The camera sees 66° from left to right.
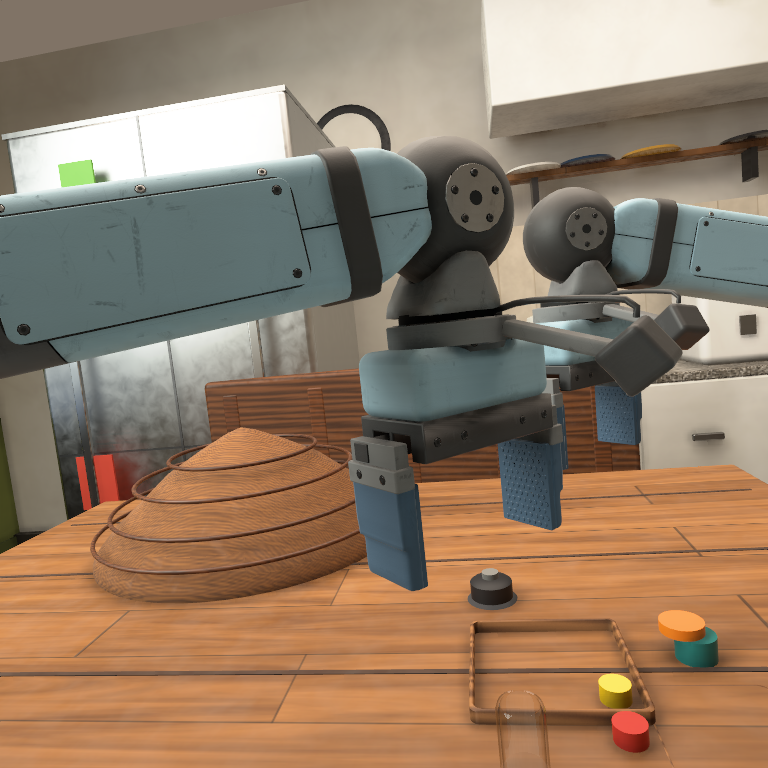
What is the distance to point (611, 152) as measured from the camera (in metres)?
3.038

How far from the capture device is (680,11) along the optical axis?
7.829 feet

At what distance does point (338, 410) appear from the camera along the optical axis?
207.2cm

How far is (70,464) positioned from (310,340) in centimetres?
116.7

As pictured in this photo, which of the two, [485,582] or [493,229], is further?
[485,582]

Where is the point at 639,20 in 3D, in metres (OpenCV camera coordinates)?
(1.051, -1.495, 2.413)

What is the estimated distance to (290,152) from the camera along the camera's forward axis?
2.177 metres

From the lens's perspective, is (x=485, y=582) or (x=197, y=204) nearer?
(x=197, y=204)

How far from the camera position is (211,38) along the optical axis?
3287 millimetres

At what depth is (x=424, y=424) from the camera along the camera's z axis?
0.275 meters

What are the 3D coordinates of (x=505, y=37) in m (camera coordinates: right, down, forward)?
(0.517, -1.476, 2.498)

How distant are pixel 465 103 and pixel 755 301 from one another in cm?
299.3

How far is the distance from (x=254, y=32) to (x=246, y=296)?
3619 mm

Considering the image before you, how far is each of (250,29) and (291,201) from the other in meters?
3.612

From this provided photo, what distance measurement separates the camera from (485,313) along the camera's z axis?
295 mm

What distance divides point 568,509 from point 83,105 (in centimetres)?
363.6

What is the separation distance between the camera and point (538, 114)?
270.1cm

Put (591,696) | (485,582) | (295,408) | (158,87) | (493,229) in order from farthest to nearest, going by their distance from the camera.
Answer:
(158,87)
(295,408)
(485,582)
(591,696)
(493,229)

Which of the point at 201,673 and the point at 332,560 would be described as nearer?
the point at 201,673

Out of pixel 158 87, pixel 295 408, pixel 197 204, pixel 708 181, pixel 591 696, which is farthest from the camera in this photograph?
pixel 158 87

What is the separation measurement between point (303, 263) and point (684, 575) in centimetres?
84.2

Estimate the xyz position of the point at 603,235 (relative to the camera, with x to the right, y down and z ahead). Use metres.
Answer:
(0.169, -0.115, 0.453)

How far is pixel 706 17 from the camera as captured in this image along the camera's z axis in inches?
93.48
